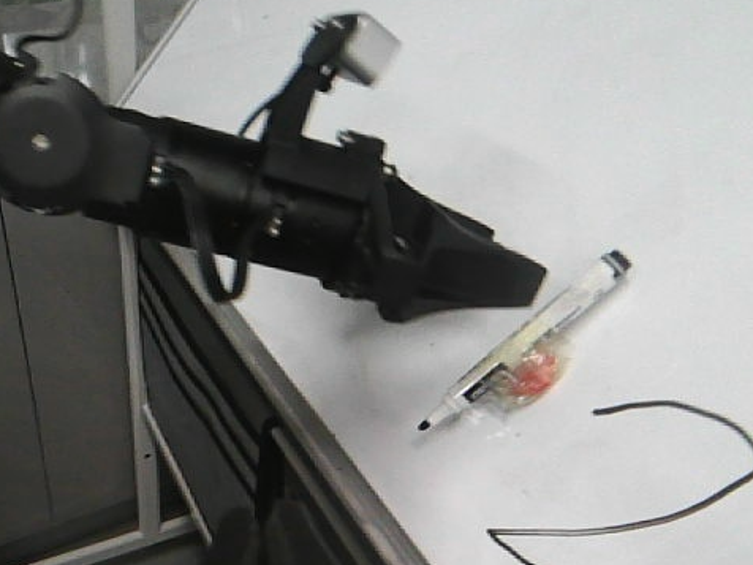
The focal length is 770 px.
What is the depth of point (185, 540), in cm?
145.8
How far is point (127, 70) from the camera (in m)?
0.93
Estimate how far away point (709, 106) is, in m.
0.40
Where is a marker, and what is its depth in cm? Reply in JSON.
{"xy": [573, 301], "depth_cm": 40.1}
